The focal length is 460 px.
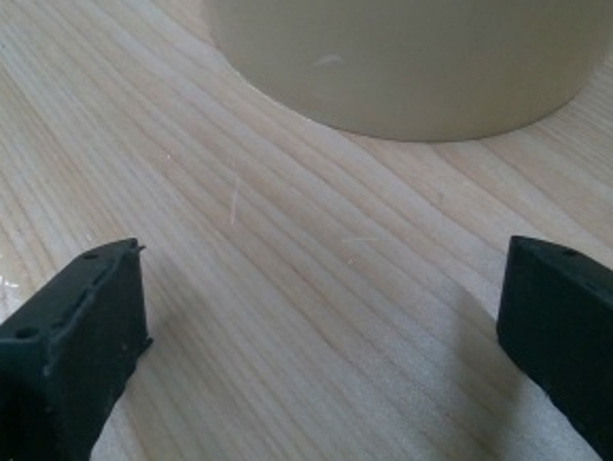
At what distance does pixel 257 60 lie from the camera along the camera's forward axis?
0.421 feet

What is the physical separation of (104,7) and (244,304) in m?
0.119

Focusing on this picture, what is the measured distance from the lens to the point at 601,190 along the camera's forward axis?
0.125 meters

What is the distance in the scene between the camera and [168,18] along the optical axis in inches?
5.98

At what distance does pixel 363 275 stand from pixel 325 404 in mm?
31

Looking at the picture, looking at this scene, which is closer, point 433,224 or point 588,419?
point 588,419

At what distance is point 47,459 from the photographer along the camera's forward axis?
2.19 inches

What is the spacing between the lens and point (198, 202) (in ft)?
0.385

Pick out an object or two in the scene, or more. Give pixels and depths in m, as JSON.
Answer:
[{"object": "pot", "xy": [433, 47], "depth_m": 0.103}]

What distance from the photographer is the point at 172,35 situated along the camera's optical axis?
14.8cm

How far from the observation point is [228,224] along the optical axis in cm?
11.5

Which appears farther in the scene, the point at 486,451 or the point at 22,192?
the point at 22,192

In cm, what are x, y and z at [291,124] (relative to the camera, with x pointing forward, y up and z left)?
(13.1, 3.0, 0.4)

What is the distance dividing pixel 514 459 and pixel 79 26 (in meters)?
0.171

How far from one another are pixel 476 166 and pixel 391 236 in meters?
0.033

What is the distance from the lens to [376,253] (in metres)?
0.113

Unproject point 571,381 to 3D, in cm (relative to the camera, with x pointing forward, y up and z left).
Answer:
(7.4, -2.3, -4.1)

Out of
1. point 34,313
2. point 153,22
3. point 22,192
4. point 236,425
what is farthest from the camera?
point 153,22
